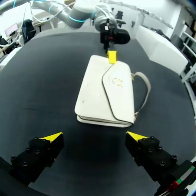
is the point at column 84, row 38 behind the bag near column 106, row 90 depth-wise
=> yep
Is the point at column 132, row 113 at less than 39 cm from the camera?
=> yep
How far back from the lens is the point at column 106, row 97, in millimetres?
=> 185 mm
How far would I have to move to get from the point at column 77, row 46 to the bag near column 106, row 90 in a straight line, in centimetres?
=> 35.1 cm
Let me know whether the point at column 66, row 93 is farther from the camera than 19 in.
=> nope
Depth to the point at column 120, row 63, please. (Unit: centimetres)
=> 25.4 cm
